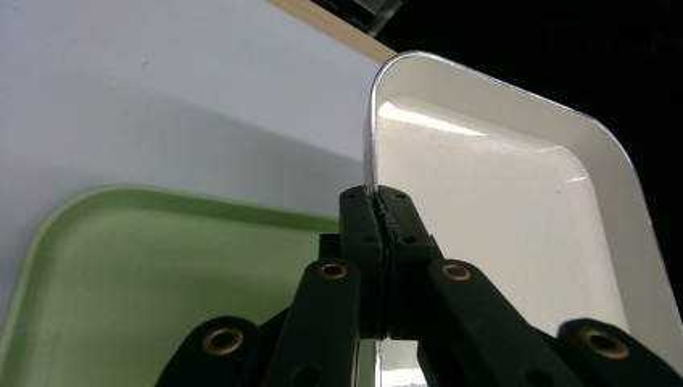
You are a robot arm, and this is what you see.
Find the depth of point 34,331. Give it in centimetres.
About 12.3 centimetres.
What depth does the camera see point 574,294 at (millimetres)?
Roughly 148 millimetres from the viewpoint.
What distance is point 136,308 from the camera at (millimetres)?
The depth is 146 millimetres.
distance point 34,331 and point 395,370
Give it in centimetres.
Roughly 12.6 centimetres in a straight line.
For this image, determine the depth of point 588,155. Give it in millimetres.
It's 180 millimetres away.
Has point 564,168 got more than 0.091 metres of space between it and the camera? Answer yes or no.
Yes
